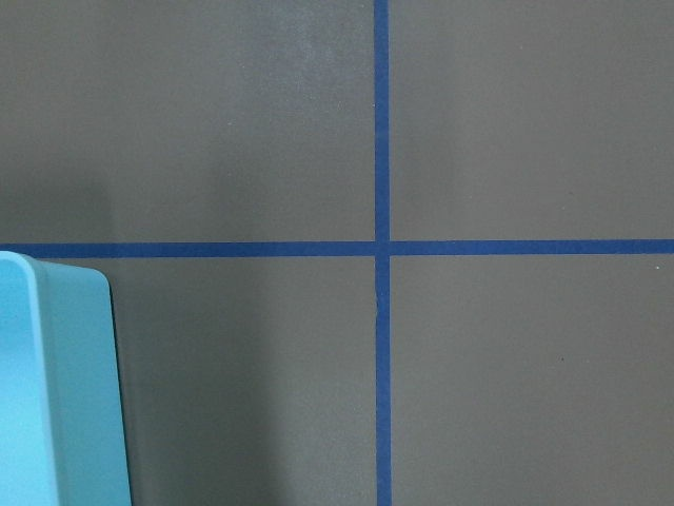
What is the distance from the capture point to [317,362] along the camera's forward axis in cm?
33.1

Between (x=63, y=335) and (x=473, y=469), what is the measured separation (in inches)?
10.69

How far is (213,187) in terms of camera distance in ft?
1.077

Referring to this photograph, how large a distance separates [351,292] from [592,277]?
0.167 m

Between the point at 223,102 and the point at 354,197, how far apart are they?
4.29 inches

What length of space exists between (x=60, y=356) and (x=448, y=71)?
291 millimetres

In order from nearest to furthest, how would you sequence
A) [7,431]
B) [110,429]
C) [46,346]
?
[46,346], [110,429], [7,431]

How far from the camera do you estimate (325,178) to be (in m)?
0.330

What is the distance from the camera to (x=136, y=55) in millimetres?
326

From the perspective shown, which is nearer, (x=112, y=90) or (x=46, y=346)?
(x=46, y=346)

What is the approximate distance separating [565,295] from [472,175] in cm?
10.5

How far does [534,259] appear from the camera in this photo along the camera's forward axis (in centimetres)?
33.3

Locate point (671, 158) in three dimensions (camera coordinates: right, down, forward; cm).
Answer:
(23.1, -6.4, 33.5)

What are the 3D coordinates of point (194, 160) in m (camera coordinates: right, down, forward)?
(-0.096, -0.061, 0.328)

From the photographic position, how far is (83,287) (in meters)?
0.281

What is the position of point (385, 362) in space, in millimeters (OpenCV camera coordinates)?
(33, 76, 332)

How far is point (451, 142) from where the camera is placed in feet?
1.087

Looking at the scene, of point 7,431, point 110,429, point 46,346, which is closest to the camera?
point 46,346

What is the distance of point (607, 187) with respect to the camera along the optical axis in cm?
33.4

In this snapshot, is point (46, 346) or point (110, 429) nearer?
point (46, 346)

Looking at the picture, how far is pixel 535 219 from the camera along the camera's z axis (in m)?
0.333

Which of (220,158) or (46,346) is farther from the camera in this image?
(220,158)

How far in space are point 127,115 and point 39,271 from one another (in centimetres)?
14.0
